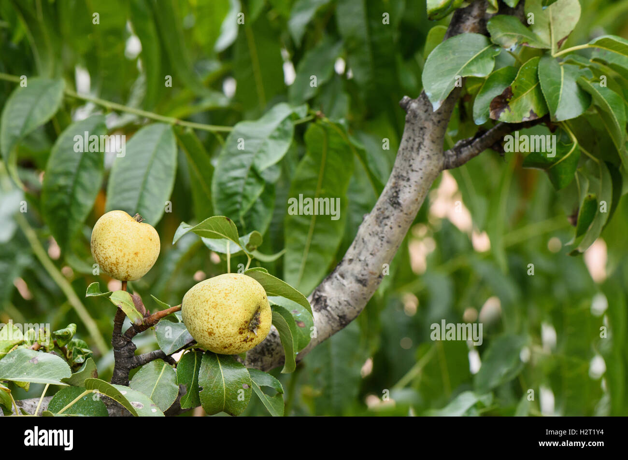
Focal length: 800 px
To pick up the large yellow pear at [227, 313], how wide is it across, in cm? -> That'd be about 6.0 cm.
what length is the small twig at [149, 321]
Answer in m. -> It comes to about 0.043 m.
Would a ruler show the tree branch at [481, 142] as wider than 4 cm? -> No.
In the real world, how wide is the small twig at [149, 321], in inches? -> About 0.3 in across.
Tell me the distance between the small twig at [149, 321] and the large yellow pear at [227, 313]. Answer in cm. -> 5.9 cm or so.
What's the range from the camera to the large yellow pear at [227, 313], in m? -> Depth: 0.524 m.
